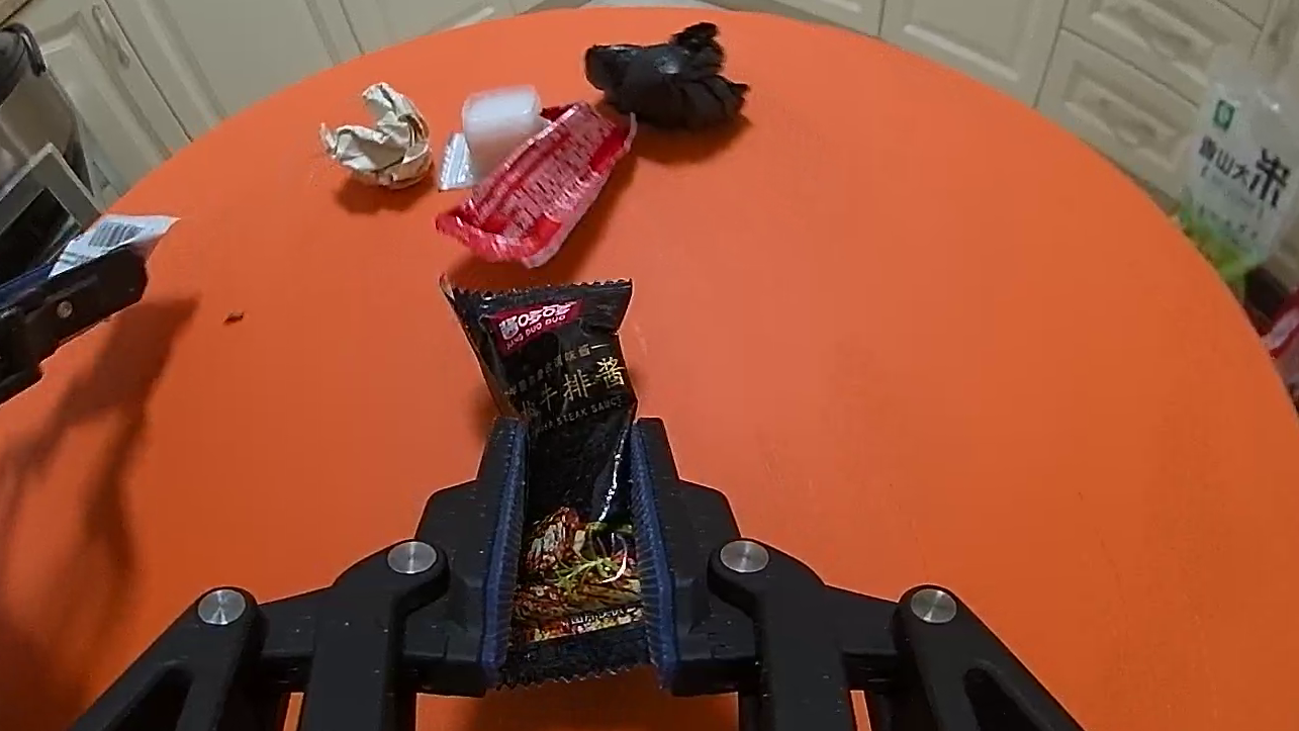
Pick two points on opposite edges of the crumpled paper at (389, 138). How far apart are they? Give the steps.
Physical size ≈ 3.2 cm
Edges: (348, 173), (420, 113)
Apparent size = √((420 − 348)² + (173 − 113)²) = 94 px
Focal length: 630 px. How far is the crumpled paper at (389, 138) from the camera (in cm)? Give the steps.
Depth = focal length × physical size ÷ apparent size = 630 × 3.2 ÷ 94 = 21.4 cm
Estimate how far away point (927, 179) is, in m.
0.18
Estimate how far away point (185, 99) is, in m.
1.03
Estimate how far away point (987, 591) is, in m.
0.10
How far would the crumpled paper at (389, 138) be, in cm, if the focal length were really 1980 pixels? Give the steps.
Depth = focal length × physical size ÷ apparent size = 1980 × 3.2 ÷ 94 = 67.4 cm
